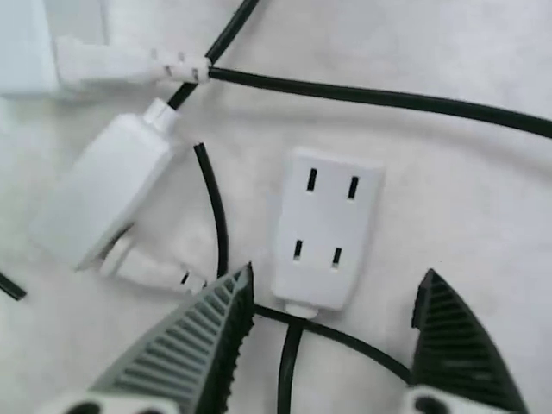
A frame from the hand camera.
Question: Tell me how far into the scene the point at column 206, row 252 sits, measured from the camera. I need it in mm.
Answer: 143

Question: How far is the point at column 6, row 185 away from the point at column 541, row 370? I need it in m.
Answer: 0.208

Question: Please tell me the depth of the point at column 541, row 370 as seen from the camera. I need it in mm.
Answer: 141

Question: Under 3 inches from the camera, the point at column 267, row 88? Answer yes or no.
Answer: no

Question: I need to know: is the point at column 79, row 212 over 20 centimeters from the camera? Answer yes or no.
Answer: no

